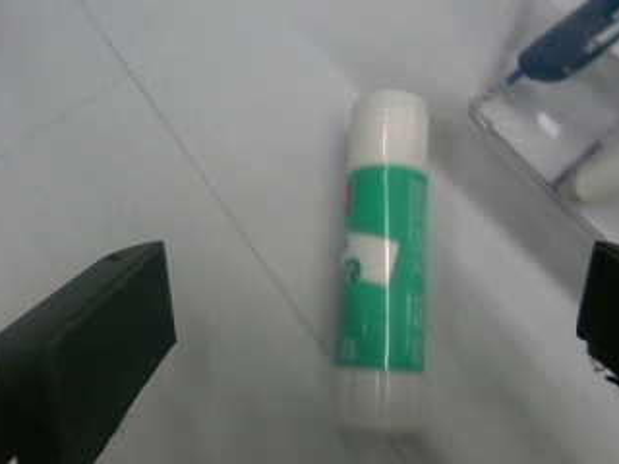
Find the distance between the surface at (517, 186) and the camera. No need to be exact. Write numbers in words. Fourteen centimetres
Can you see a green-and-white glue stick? Yes
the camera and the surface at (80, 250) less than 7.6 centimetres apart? No
